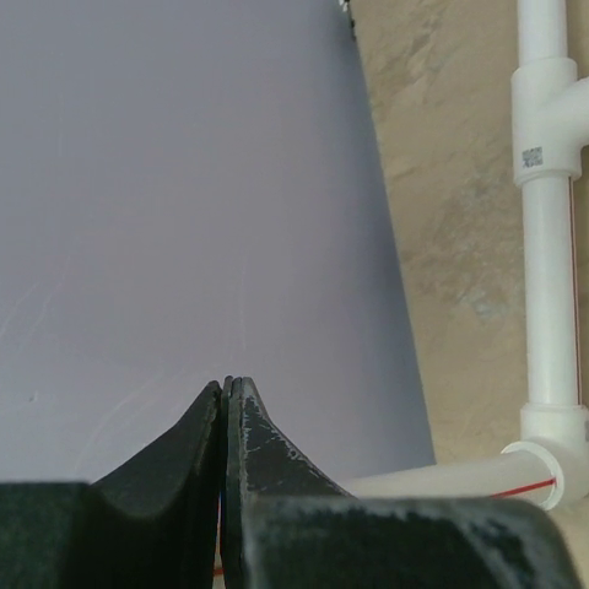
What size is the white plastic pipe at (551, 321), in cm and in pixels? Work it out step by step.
Physical size ≈ 12.3 cm
Endpoints: (546, 177), (554, 404)
Size in the image = √((554 − 546)² + (404 − 177)²) = 227 px
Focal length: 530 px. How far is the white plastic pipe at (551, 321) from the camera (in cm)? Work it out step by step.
Depth = focal length × physical size / size in the image = 530 × 12.3 / 227 = 28.7 cm
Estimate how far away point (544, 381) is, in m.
0.28
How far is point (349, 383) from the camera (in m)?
0.37
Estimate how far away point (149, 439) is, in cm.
27.6
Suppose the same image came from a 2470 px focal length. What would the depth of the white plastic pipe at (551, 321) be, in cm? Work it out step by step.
Depth = focal length × physical size / size in the image = 2470 × 12.3 / 227 = 133.8 cm
